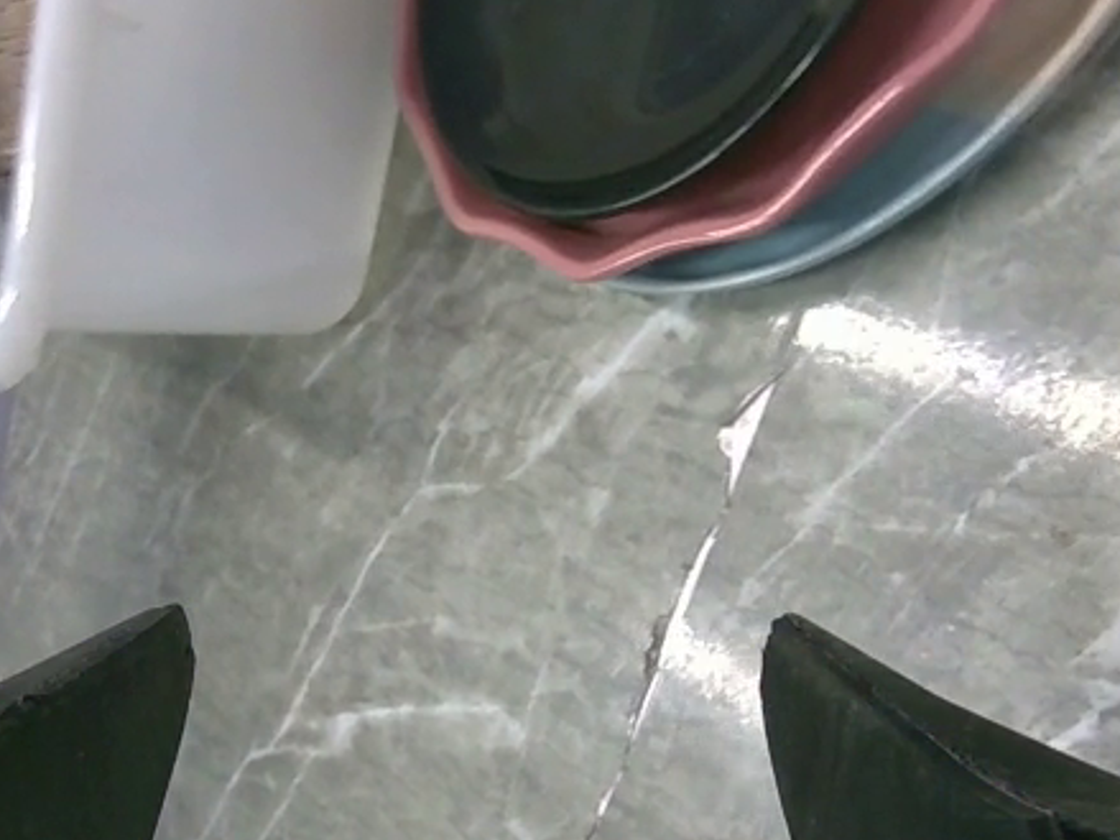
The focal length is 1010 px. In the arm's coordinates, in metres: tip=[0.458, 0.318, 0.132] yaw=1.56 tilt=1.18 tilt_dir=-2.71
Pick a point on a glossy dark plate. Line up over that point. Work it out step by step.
Glossy dark plate: at (600, 42)
Going straight down, the gripper lands at: (847, 630)
Error right in the picture ≈ -0.044 m
Error up in the picture ≈ 0.148 m
Picture right, in the arm's axes = (cos(yaw), sin(yaw)) = (cos(1.56), sin(1.56)) = (0.011, 1.000)
Picture up, in the arm's axes = (-sin(yaw), cos(yaw)) = (-1.000, 0.011)
Move = error right × picture right + error up × picture up = -0.044 × (0.011, 1.000) + 0.148 × (-1.000, 0.011) = (-0.148, -0.042) m
New position = tip + move = (0.458, 0.318) + (-0.148, -0.042) = (0.310, 0.276) m
Distance to move = √((-0.148)² + (-0.042)²) = 0.154 m
Lined up before moving (within 0.02 m)? 0.154 ≥ 0.02, so no
